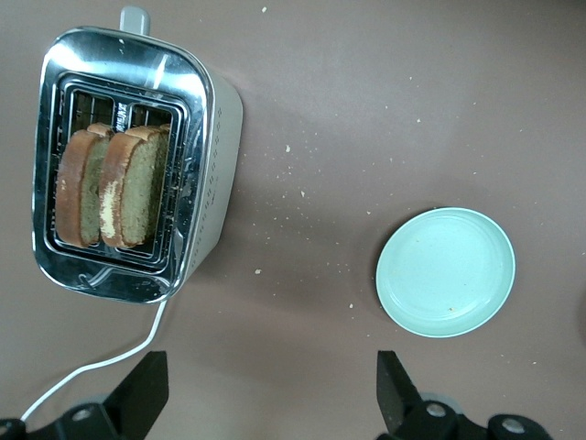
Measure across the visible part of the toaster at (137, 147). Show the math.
True span ≈ 27.3 cm
Endpoints: (125, 300), (147, 21)
Apparent span = √((147 − 125)² + (300 − 21)²) = 280 px
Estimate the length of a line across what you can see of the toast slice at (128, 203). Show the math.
True span ≈ 10.3 cm
Endpoints: (122, 246), (139, 126)
Apparent span = √((139 − 122)² + (246 − 126)²) = 121 px
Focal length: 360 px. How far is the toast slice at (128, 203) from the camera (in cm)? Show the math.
Distance from the camera = focal length × true span ÷ apparent span = 360 × 10.3 ÷ 121 = 30.6 cm
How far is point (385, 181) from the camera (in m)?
0.498
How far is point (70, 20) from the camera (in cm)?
45.6
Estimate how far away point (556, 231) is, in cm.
51.1
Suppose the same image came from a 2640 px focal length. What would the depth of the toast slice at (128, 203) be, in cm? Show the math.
Distance from the camera = focal length × true span ÷ apparent span = 2640 × 10.3 ÷ 121 = 224.7 cm
